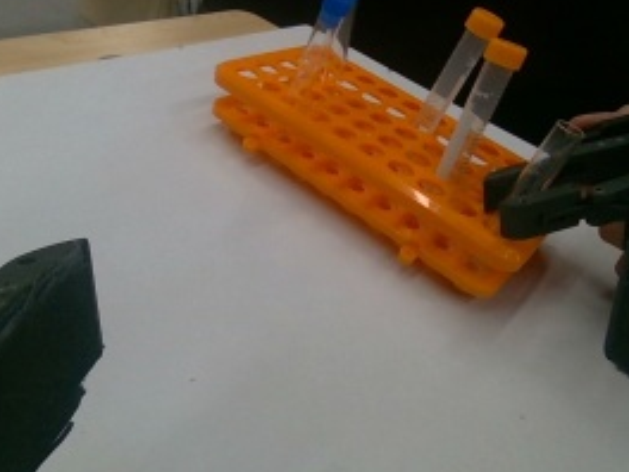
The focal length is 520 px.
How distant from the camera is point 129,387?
217mm

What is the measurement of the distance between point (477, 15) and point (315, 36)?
0.100m

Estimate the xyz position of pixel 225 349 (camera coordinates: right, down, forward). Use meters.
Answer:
(-0.043, 0.054, 0.246)

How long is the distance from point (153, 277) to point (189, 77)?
0.243 meters

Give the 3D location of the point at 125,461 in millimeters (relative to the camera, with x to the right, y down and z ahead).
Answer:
(-73, 86, 193)

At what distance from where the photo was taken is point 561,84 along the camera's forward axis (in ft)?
3.287

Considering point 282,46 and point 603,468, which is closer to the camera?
point 603,468

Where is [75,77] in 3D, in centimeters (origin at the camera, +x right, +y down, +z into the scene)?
(-18.7, -12.4, 40.0)

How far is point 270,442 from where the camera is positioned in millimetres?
216

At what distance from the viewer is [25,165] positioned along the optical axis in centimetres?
30.7

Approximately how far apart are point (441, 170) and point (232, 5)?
1285mm

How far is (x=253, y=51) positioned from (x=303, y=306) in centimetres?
33.6

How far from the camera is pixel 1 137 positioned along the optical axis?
1.055 ft

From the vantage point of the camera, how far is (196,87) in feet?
1.435

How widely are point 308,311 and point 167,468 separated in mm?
110

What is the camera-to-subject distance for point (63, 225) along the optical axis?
10.97 inches

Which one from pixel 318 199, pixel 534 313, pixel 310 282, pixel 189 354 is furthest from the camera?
pixel 318 199

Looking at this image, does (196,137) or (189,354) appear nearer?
(189,354)

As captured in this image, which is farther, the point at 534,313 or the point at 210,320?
the point at 534,313

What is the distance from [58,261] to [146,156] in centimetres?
28.4

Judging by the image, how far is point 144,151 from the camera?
0.350 m

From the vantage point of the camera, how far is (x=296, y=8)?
1.372m

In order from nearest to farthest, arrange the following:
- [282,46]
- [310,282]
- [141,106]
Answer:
1. [310,282]
2. [141,106]
3. [282,46]
